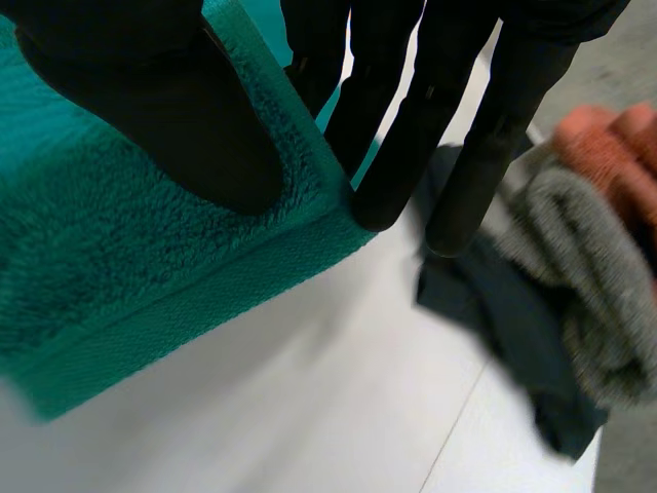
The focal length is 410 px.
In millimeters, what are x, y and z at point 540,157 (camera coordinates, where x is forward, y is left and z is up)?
(264, -142, 56)

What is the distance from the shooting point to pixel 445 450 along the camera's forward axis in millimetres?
229

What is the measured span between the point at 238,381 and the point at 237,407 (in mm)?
11

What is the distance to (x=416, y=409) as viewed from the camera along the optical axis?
0.754ft

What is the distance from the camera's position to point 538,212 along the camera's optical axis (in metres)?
0.238

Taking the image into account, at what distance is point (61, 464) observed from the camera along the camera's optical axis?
0.133 metres

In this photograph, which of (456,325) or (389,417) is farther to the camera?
(456,325)

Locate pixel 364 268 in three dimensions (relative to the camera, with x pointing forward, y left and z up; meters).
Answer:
(0.253, -0.025, -0.016)

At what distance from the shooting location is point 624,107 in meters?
0.536

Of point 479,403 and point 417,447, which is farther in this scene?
point 479,403

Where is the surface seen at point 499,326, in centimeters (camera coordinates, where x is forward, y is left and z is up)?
(25.7, -11.1, -5.3)

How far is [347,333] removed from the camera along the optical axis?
0.225m

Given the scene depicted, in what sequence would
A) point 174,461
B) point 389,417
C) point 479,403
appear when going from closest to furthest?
point 174,461 → point 389,417 → point 479,403

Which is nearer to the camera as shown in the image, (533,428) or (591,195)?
(591,195)

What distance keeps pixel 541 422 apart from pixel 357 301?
0.565 ft

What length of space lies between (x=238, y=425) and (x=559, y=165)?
0.231 meters

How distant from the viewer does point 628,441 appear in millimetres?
721

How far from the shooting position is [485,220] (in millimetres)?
263

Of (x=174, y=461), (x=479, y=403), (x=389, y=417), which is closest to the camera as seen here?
(x=174, y=461)

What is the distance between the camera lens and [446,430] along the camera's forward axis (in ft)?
0.774

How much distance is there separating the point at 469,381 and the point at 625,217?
135mm

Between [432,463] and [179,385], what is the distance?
0.479 feet

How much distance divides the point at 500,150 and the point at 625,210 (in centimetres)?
16.0
